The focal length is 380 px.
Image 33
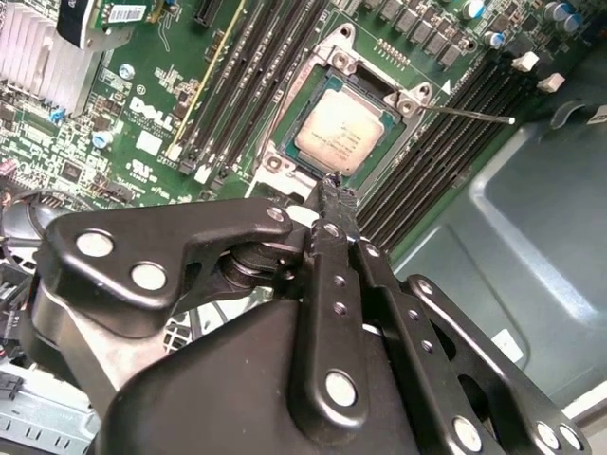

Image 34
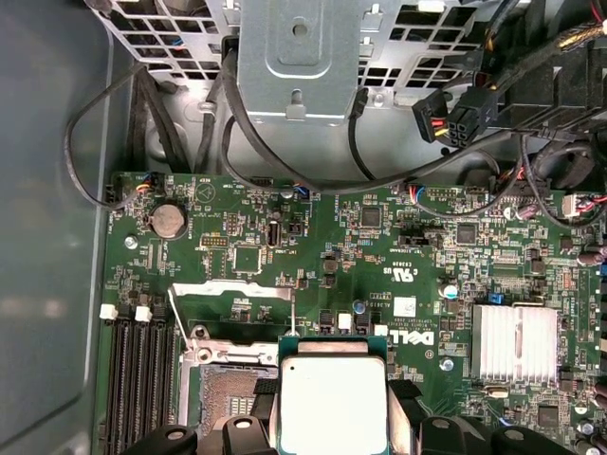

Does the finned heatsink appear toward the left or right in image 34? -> right
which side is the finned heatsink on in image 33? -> left
